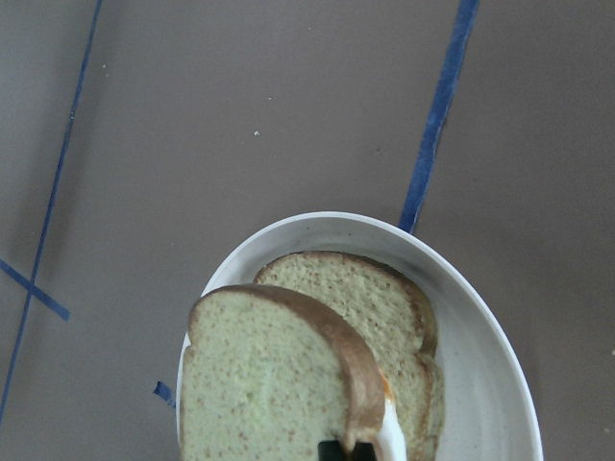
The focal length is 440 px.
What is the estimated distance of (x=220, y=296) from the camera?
0.562 ft

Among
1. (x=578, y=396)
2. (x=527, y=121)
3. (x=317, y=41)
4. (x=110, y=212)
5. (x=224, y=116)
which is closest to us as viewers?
(x=578, y=396)

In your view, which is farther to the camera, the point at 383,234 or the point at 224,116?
the point at 224,116

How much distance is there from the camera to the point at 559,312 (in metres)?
0.185

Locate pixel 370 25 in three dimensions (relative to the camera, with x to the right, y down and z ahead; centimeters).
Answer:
(3.6, -11.9, 25.9)

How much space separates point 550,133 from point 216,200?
0.703 ft

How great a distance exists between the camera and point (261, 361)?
0.160 m

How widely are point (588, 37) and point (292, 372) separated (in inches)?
7.35

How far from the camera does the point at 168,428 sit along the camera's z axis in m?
0.321

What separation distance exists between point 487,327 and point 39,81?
0.585m

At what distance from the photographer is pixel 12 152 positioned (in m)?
0.568

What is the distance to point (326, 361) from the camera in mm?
150

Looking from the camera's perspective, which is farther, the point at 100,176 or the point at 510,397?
the point at 100,176

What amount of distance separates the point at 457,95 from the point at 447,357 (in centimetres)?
12.7

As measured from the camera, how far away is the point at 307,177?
273mm

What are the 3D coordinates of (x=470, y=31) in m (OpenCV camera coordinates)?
(0.081, -0.099, 0.223)

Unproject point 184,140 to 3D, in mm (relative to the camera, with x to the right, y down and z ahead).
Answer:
(-98, -70, 351)

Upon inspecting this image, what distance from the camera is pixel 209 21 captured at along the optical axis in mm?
352

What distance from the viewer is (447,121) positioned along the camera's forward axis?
22.4 cm

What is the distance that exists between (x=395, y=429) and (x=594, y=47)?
7.01 inches

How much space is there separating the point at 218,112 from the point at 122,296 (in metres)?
0.176

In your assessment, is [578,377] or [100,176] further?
[100,176]

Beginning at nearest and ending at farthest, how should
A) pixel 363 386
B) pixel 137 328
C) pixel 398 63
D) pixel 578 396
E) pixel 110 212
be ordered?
pixel 363 386 < pixel 578 396 < pixel 398 63 < pixel 137 328 < pixel 110 212
